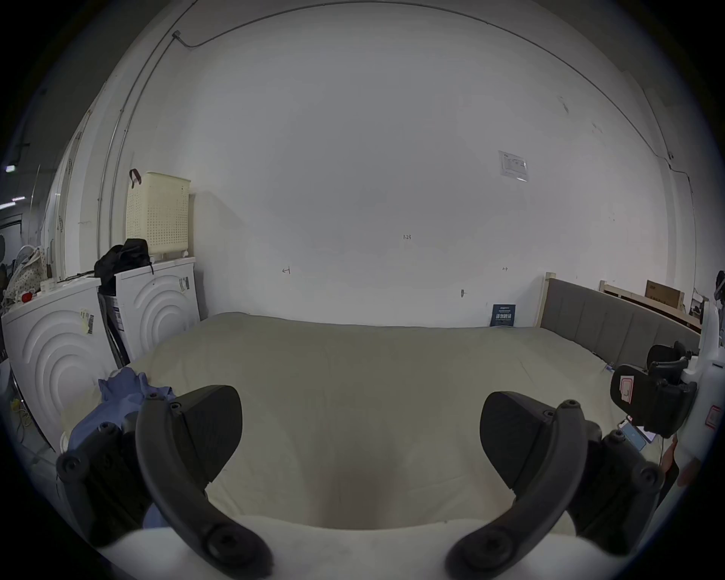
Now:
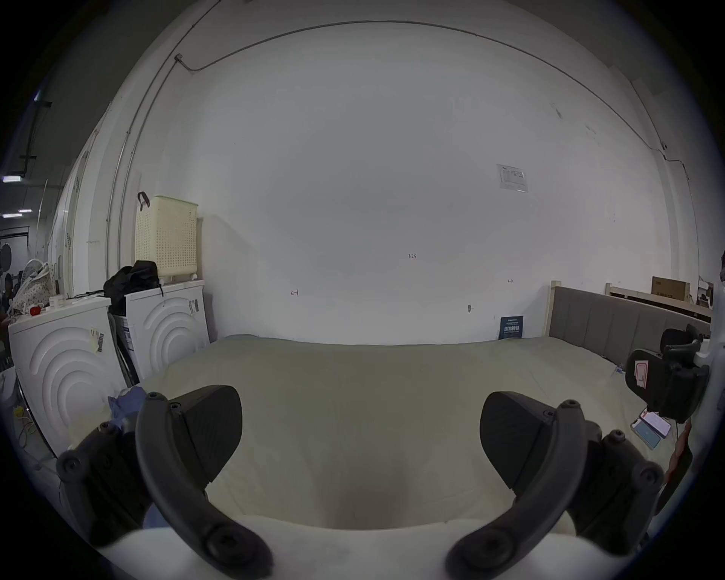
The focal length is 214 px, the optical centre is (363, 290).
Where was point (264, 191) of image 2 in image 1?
[258, 166]
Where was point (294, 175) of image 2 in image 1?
[290, 151]
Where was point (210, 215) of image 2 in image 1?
[203, 191]
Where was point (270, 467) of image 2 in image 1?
[257, 448]
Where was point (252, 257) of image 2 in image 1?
[243, 234]
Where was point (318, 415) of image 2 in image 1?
[306, 396]
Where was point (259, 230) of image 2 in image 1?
[252, 206]
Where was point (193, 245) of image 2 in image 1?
[185, 222]
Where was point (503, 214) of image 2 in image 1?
[502, 201]
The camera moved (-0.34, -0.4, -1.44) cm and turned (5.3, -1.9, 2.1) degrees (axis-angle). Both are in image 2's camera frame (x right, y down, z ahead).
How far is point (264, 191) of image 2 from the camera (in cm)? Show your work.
Match in image 1: (258, 166)
Lens distortion: too large to triangulate
Depth ≈ 109.5 cm
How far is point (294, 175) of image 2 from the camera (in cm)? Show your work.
Match in image 1: (290, 151)
Lens distortion: too large to triangulate
Depth ≈ 107.2 cm
